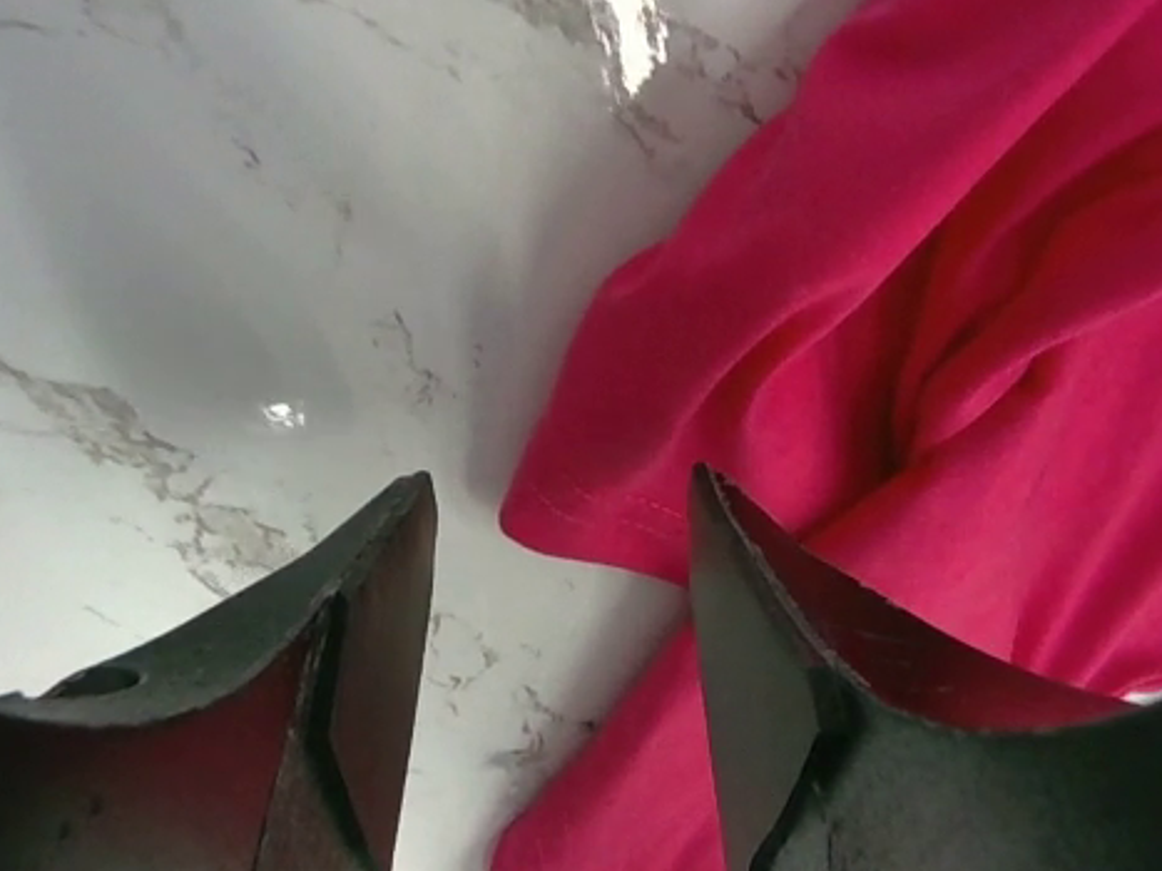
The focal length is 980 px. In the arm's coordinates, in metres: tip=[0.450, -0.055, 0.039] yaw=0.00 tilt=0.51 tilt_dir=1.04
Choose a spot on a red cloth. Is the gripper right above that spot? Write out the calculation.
Red cloth: pixel (996, 317)
Going straight down, the gripper lands at: (522, 427)
Offset right in the picture ~ 0.069 m
Offset up in the picture ~ 0.024 m
Picture right, in the arm's axes = (cos(yaw), sin(yaw)) = (cos(0.00), sin(0.00)) = (1.000, 0.000)
Picture up, in the arm's axes = (-sin(yaw), cos(yaw)) = (0.000, 1.000)
Move = offset right * picture right + offset up * picture up = 0.069 * (1.000, 0.000) + 0.024 * (0.000, 1.000) = (0.069, 0.024) m
Target = tip + move = (0.450, -0.055) + (0.069, 0.024) = (0.519, -0.031) m
Length of the move = sqrt(0.069**2 + 0.024**2) = 0.073 m
Lined up (within 0.02 m)? 0.073 >= 0.02, so no
